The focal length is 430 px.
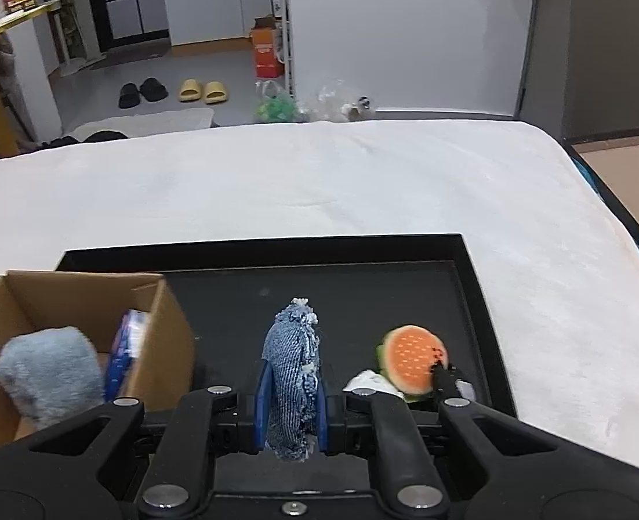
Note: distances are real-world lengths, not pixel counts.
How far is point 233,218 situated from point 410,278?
0.22 meters

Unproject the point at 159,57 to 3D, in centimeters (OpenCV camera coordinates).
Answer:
(-100.6, -130.4, 244.0)

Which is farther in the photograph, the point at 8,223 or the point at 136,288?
the point at 8,223

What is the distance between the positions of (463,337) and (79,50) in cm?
334.7

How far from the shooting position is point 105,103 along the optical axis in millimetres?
1956

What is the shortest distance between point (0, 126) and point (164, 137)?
0.78m

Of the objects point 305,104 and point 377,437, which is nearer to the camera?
point 377,437

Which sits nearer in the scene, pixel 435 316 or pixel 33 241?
pixel 435 316

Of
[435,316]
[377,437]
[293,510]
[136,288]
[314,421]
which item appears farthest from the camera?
[435,316]

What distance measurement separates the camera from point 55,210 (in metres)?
0.52

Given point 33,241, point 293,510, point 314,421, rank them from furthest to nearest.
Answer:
point 33,241
point 314,421
point 293,510

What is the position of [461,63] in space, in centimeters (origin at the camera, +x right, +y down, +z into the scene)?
(54.4, -73.7, 146.0)

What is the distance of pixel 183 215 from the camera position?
503 millimetres

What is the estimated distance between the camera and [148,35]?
2719mm

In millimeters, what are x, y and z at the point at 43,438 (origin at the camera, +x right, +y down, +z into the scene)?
(-53, 35, 67)

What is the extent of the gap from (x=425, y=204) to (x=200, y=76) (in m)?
1.96

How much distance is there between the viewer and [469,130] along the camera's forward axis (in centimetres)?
63.9

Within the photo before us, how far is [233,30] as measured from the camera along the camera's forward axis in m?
2.36

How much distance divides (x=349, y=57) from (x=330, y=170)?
1070 mm

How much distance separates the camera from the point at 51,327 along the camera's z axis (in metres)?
0.31

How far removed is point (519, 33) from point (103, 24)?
110.55 inches

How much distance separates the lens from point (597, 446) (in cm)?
26.8

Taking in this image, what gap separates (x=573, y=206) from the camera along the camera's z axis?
0.49 metres
